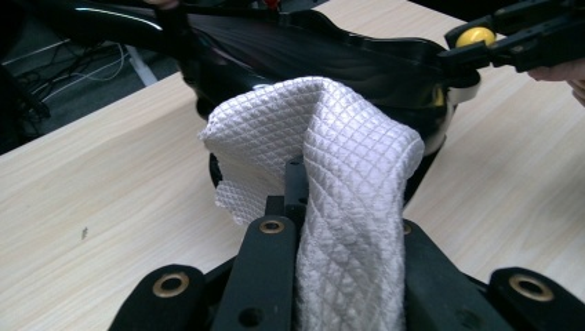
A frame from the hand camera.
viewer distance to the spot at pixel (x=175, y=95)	48.8cm
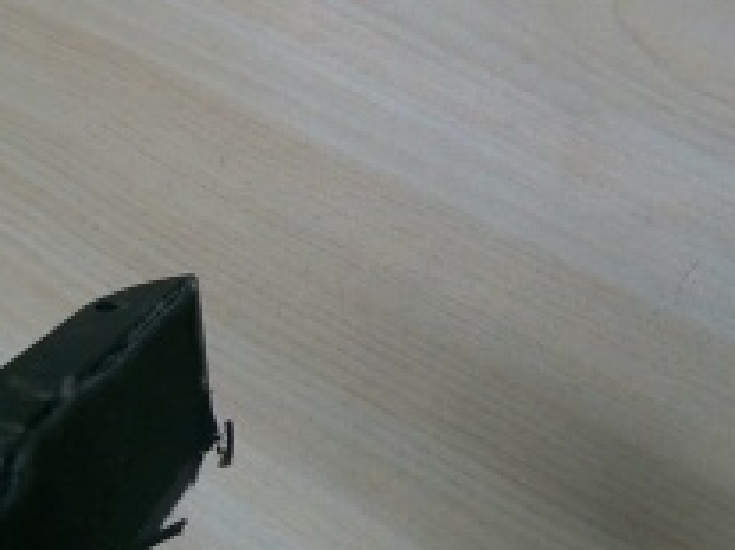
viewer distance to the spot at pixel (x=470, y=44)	17.6cm
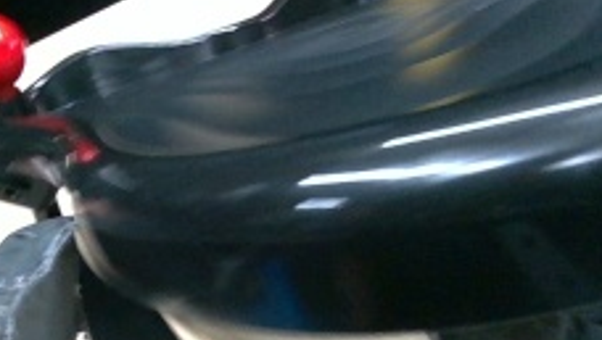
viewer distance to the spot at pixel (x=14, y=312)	6.7cm
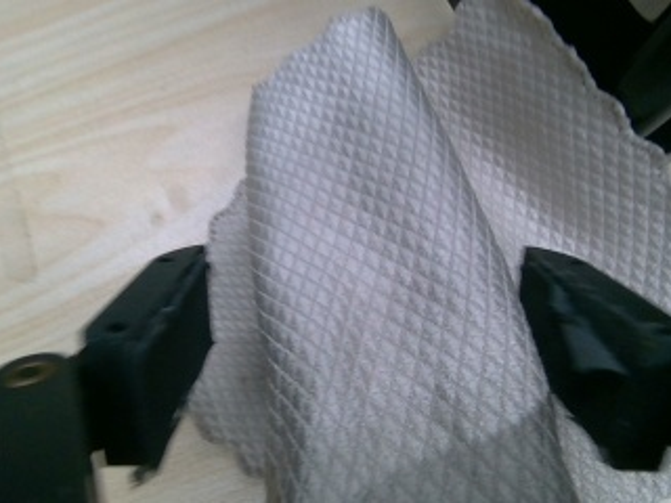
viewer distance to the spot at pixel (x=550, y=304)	8.0cm
